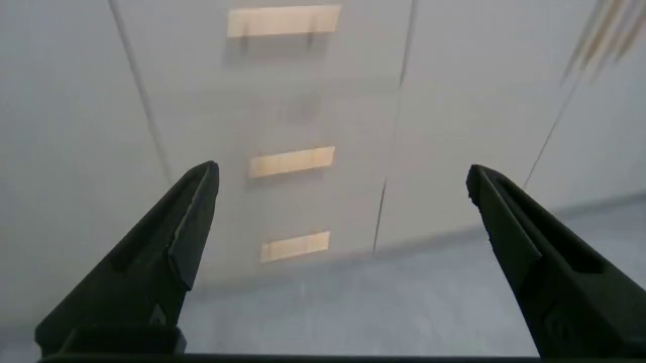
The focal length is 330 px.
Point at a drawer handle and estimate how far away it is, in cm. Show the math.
Location: (254, 21)
Endpoints: (229, 23), (338, 18)
Apparent span = sqrt((338 - 229)^2 + (23 - 18)^2) = 109 px
Real span: about 15.2 cm
Depth = focal length * real span / apparent span = 330 * 15.2 / 109 = 46.0 cm
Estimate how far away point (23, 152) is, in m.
0.451
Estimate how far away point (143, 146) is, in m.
0.498
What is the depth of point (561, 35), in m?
0.609
